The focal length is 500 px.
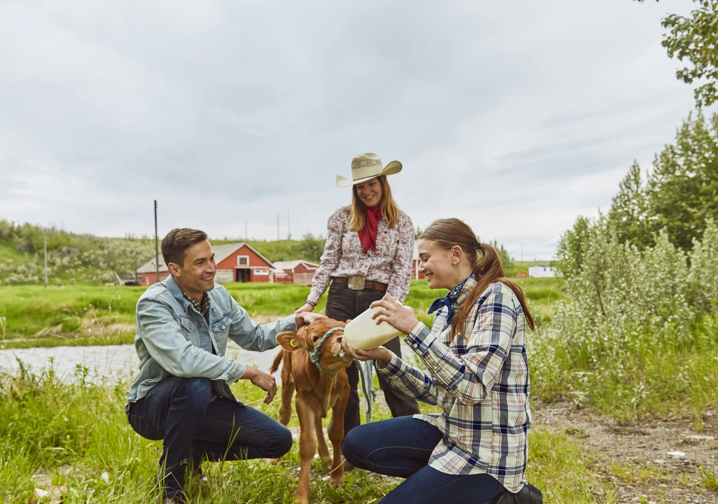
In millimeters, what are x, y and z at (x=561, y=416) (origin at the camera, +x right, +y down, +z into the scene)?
(2485, 2027, 6096)

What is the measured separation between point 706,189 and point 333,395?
1088 inches

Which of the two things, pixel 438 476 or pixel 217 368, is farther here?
pixel 217 368

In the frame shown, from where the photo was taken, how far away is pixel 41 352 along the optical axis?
1685cm

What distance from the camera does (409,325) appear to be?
7.91 feet

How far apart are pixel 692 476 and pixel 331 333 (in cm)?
327

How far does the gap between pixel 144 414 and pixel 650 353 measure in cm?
618

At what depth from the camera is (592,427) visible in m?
5.55

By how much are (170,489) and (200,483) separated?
0.62 feet

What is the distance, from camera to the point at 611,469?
4200 millimetres

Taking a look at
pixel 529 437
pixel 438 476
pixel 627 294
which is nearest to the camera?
pixel 438 476

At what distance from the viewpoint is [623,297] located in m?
7.86

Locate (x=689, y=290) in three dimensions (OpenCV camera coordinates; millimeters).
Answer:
(5433, 637, 8209)

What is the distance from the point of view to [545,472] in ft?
13.1

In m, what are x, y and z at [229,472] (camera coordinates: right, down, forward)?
(-0.93, 1.59, 3.54)

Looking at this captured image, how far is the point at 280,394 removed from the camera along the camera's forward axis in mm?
8349

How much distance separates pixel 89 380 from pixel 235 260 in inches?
1673

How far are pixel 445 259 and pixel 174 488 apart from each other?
89.7 inches

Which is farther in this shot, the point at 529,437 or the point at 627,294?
the point at 627,294

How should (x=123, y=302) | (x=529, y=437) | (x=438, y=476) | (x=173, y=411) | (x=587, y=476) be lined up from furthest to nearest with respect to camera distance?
(x=123, y=302)
(x=529, y=437)
(x=587, y=476)
(x=173, y=411)
(x=438, y=476)

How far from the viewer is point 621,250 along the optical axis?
26.7 feet

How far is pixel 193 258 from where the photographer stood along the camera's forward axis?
3290mm

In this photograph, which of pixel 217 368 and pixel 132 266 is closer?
pixel 217 368
